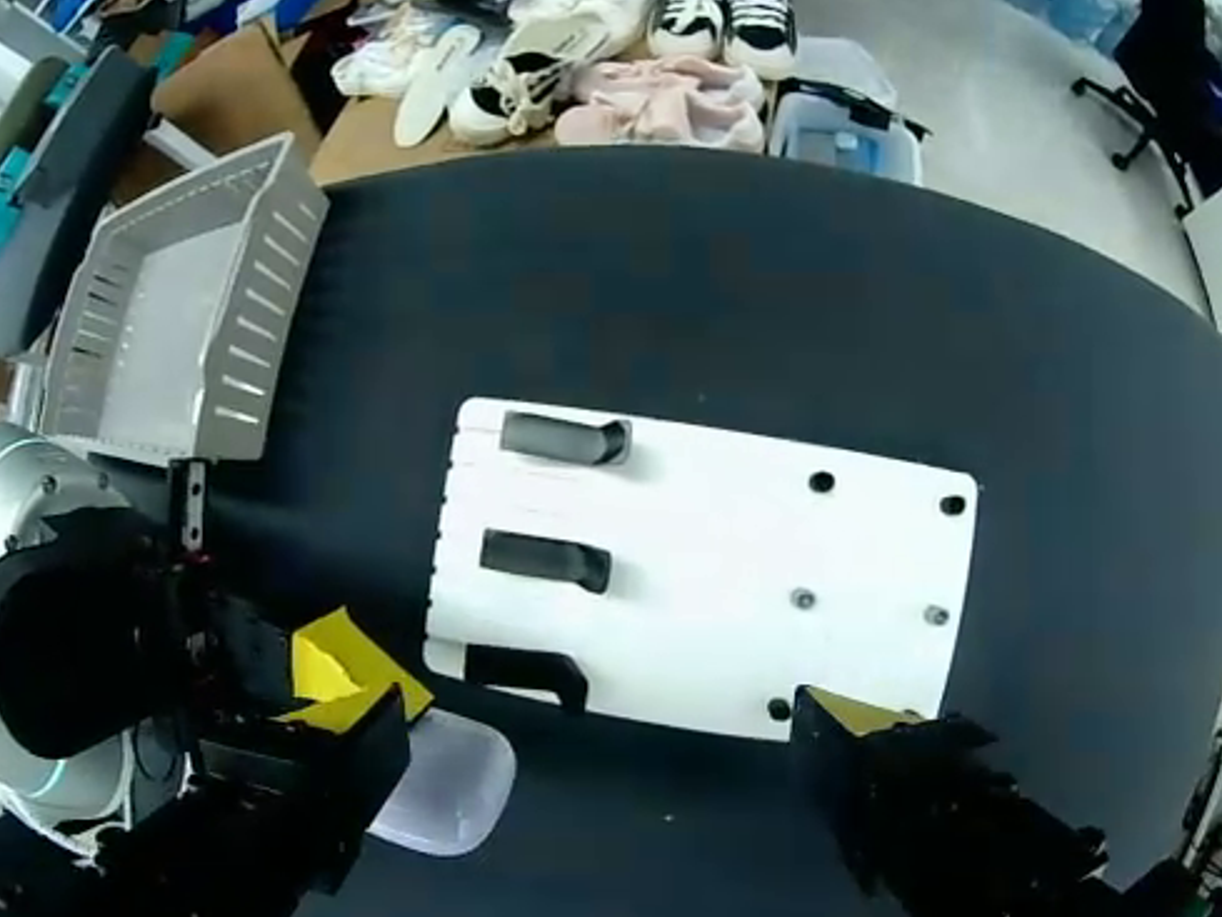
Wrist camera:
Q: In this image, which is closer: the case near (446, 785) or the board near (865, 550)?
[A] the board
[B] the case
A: B
